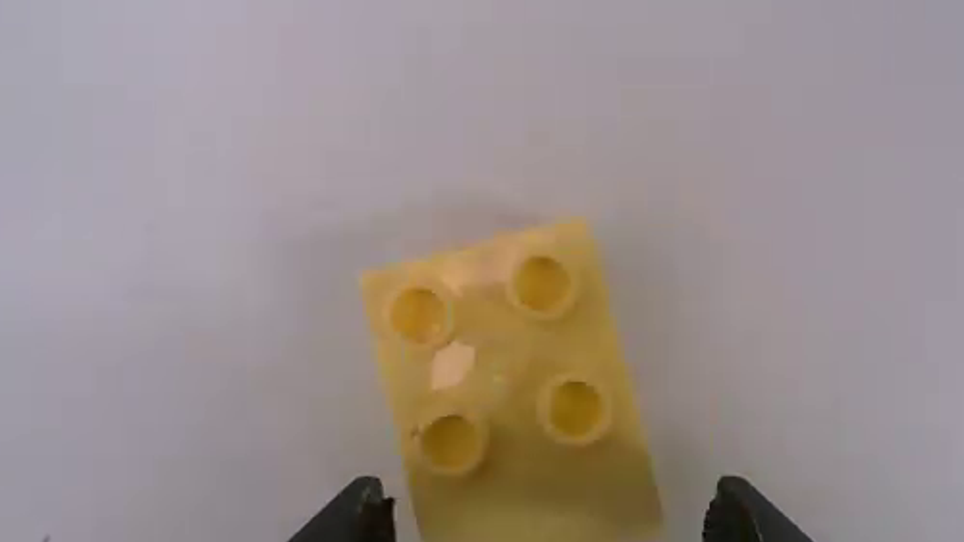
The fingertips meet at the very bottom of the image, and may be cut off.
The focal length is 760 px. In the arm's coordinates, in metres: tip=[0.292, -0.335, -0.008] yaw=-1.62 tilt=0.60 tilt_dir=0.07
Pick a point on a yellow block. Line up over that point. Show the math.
Yellow block: at (509, 390)
Spot straight below the gripper: (544, 519)
Gap right in the picture ≈ -0.005 m
Gap up in the picture ≈ 0.016 m
Picture right, in the arm's axes = (cos(yaw), sin(yaw)) = (cos(-1.62), sin(-1.62)) = (-0.049, -0.999)
Picture up, in the arm's axes = (-sin(yaw), cos(yaw)) = (0.999, -0.049)
Move = gap right × picture right + gap up × picture up = -0.005 × (-0.049, -0.999) + 0.016 × (0.999, -0.049) = (0.016, 0.004) m
New position = tip + move = (0.292, -0.335) + (0.016, 0.004) = (0.308, -0.331) m
Distance to move = √(0.016² + 0.004²) = 0.016 m
Lined up already (within 0.02 m)? 0.016 < 0.02, so yes
